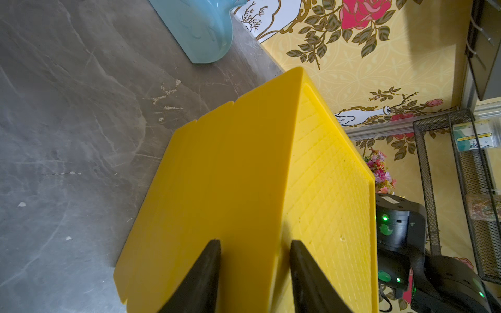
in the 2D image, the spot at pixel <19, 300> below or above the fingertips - Below.
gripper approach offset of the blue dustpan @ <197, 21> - 0.321 metres.
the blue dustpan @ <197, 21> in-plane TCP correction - 0.098 metres to the left; 0.143 metres up.
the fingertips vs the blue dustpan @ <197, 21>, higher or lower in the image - Lower.
